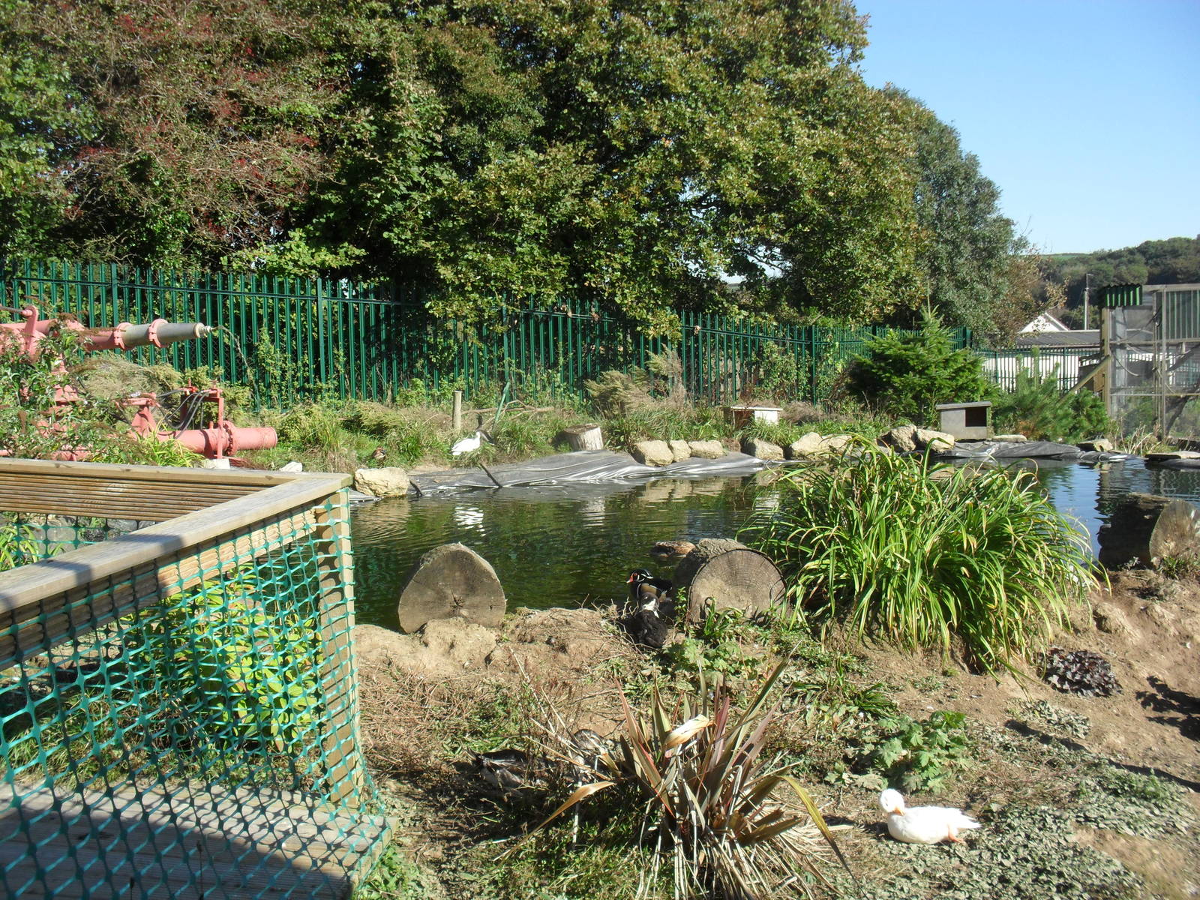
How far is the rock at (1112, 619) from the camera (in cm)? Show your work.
Endpoints: (1094, 621), (1128, 621)
Physical size ≈ 16.5 cm
Size in pixels = 1128 − 1094 = 34 px
Focal length ≈ 1210 px
Depth = focal length × physical size / size in pixels = 1210 × 16.5 / 34 = 587.2 cm
